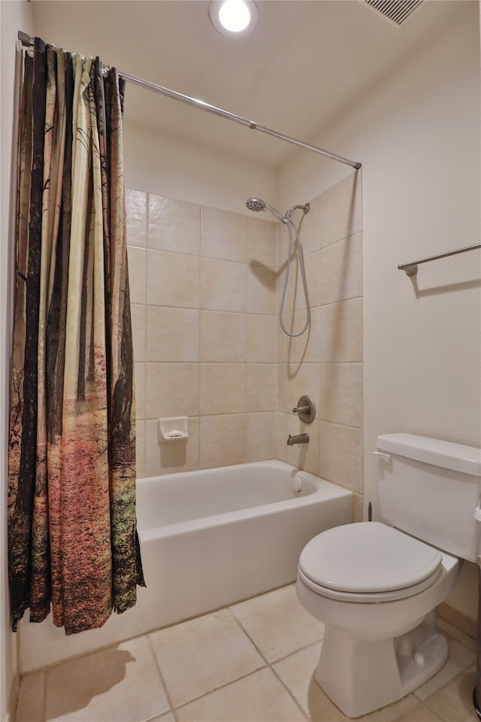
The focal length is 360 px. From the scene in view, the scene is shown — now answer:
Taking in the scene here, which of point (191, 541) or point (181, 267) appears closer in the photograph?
point (191, 541)

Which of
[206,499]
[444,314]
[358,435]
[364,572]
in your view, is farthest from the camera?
[206,499]

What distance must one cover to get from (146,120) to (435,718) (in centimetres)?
282

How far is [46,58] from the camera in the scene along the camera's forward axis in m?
1.13

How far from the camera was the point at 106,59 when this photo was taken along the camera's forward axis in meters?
1.61

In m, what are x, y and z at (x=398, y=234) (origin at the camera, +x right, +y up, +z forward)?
(0.72, 0.58, 1.63)

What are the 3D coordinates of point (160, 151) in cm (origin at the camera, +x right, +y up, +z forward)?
(-47, 123, 211)

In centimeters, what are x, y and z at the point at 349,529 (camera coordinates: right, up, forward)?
(41, -64, 135)

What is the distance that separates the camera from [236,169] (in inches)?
92.4

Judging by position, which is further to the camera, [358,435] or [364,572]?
[358,435]

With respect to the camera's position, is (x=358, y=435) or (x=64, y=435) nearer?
(x=64, y=435)

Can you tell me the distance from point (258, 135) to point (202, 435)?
6.00 feet

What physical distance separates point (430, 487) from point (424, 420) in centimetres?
30

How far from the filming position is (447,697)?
115 cm

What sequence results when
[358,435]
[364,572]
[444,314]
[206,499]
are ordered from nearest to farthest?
[364,572]
[444,314]
[358,435]
[206,499]

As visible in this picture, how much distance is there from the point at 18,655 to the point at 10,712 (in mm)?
174

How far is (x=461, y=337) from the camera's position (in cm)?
137

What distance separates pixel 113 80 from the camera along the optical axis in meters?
1.24

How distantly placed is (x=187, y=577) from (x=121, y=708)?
425mm

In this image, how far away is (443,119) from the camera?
4.72ft

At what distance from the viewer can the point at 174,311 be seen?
7.03 feet

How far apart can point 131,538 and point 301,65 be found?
209 cm

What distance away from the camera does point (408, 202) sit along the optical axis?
5.19 ft
